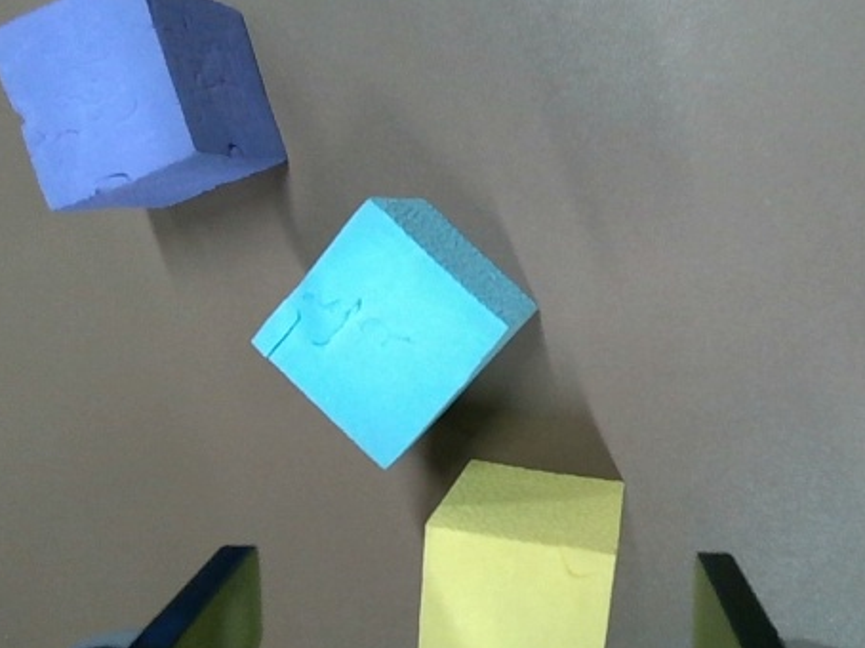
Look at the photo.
Question: Measuring how far the light blue block at (393, 326) is from the loose yellow block at (524, 620), with the tape's end hooked on the light blue block at (393, 326), which way does the tape run across the photo: left or right?
A: right
B: left
Answer: A

Question: In a mirror-image copy of this photo, is the loose yellow block at (524, 620) to the left or right of the light blue block at (393, 326)?
A: right
B: left
Answer: B

